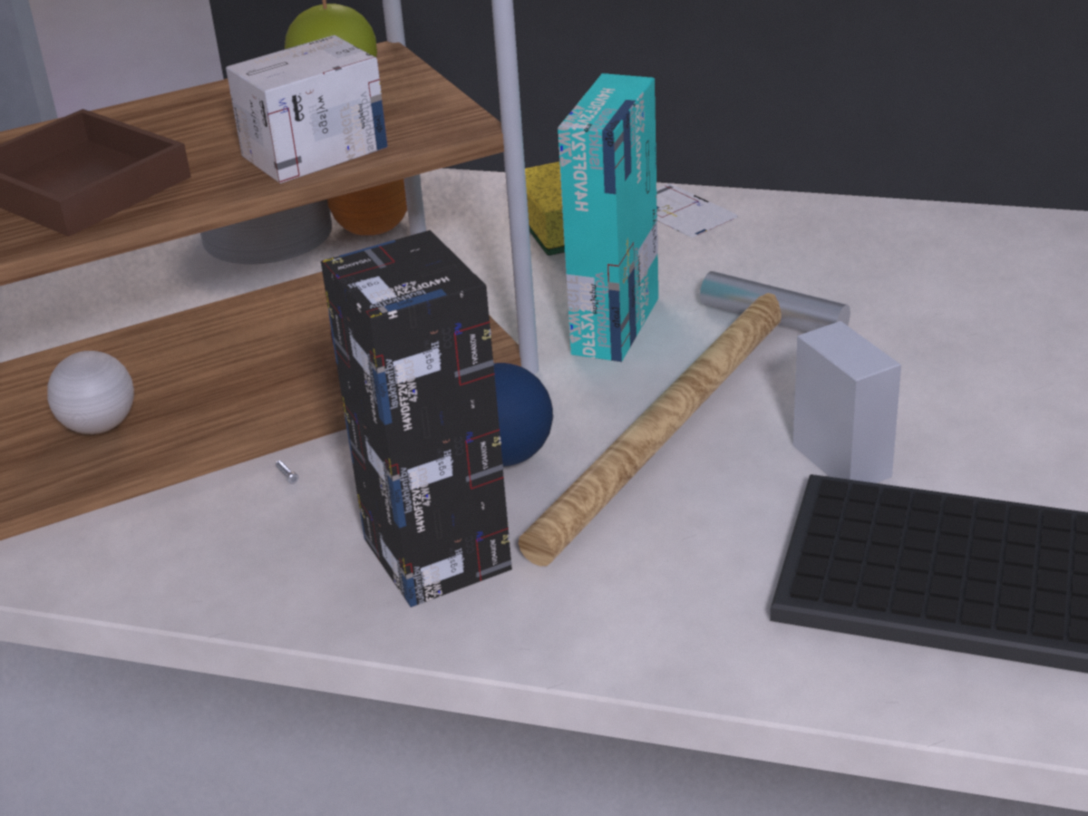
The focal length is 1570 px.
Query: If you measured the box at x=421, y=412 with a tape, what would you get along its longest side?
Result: It's about 0.212 m long.
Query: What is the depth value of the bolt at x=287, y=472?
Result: Looks like 1.036 m.
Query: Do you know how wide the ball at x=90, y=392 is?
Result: It's about 0.056 m across.
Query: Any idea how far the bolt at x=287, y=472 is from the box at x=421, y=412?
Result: Just about 0.208 m.
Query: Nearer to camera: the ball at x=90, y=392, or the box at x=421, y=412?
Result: The box, it seems.
